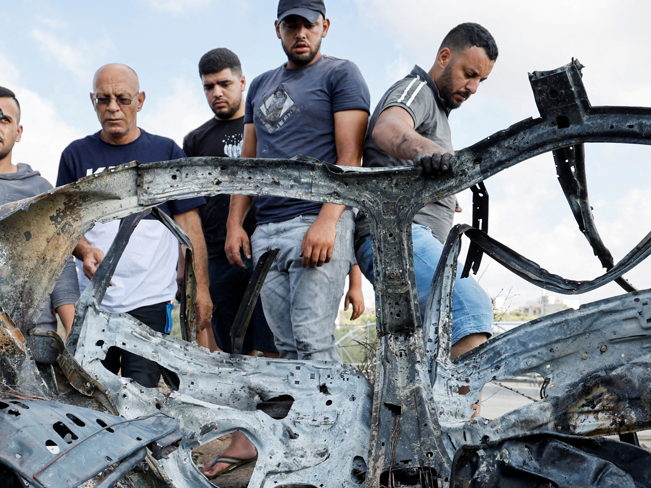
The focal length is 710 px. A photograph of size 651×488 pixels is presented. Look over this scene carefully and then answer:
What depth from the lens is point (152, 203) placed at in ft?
10.7

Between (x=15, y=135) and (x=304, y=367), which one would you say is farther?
(x=15, y=135)

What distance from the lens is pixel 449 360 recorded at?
2975 millimetres

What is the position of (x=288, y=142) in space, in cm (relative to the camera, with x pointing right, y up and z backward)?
(-20, 56, -395)

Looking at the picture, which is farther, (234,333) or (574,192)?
(234,333)

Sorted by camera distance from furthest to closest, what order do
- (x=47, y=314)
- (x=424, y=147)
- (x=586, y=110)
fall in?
(x=47, y=314), (x=424, y=147), (x=586, y=110)

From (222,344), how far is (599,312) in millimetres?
2704

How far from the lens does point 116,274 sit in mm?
4395

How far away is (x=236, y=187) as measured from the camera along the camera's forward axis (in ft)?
10.4

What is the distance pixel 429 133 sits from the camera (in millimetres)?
3724

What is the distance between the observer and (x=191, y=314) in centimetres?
380

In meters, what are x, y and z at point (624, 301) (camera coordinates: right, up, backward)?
(1.15, -0.22, -2.67)

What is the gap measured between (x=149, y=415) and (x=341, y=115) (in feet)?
6.22

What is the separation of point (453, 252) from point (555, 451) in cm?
106

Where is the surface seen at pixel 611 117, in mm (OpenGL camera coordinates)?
(1090, 483, -2667)

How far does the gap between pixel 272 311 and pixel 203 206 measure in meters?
1.23

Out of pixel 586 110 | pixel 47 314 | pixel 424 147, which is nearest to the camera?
pixel 586 110

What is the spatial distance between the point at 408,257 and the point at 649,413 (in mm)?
1089

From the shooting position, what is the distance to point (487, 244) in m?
3.18

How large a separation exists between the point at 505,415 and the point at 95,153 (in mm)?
3079

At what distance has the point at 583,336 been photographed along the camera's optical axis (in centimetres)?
273

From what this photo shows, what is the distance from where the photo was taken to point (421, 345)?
2863 mm

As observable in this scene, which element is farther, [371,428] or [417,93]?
[417,93]
